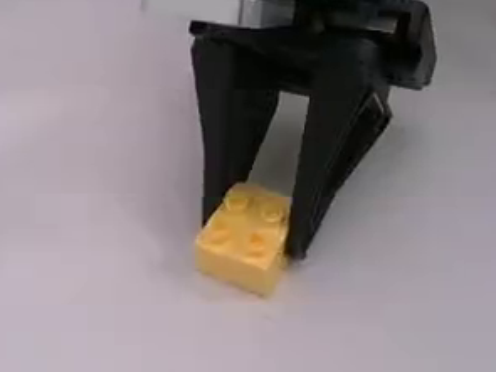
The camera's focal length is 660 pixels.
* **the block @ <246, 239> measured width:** 1.3 inches
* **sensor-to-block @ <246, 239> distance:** 10.2 inches
